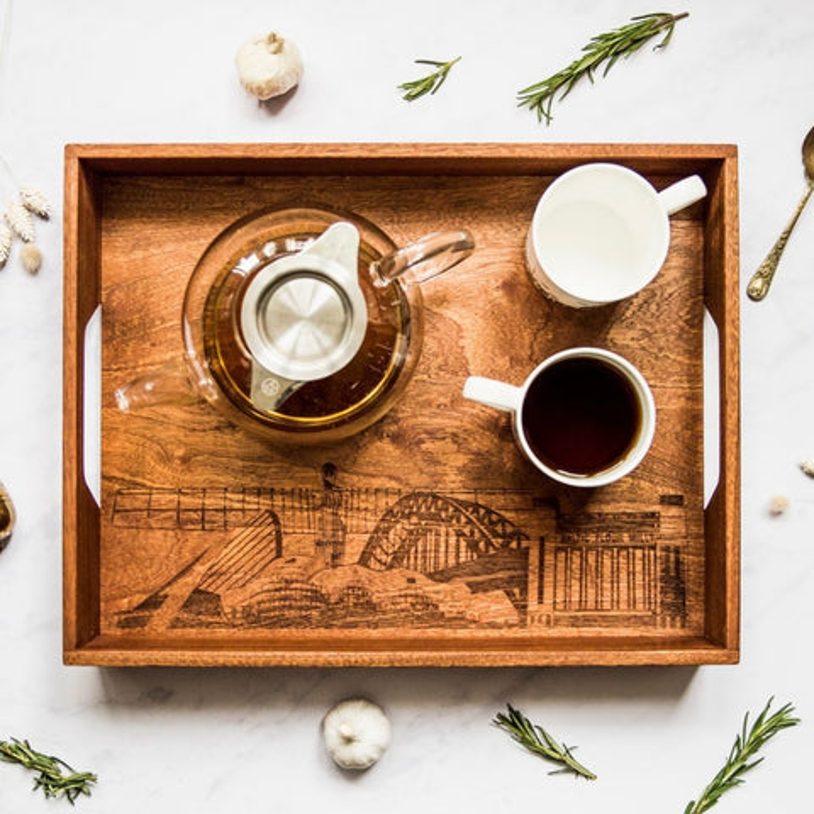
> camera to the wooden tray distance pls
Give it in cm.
approx. 82.7 cm
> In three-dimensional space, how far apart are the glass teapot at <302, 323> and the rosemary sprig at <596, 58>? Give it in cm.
approx. 29.1 cm
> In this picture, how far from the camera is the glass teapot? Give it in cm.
approx. 73.6 cm
